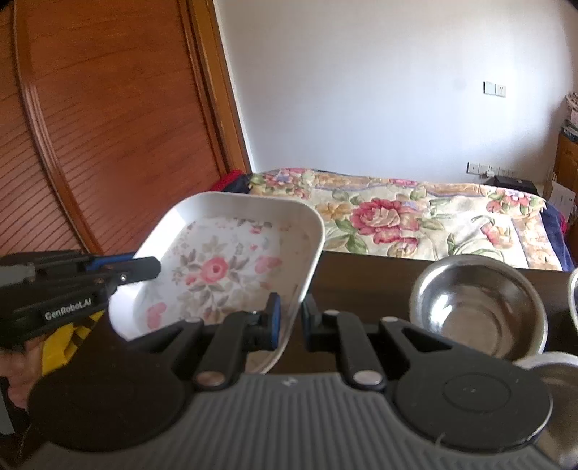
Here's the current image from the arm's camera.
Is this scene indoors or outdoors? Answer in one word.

Indoors

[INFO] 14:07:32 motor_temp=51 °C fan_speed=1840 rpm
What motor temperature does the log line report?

The log line reports a motor temperature of 51 °C.

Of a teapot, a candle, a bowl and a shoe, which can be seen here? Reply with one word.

Bowl

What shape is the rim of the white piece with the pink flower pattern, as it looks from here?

A rounded oval

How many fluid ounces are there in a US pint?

16 fluid ounces

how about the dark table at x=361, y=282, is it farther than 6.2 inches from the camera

Yes

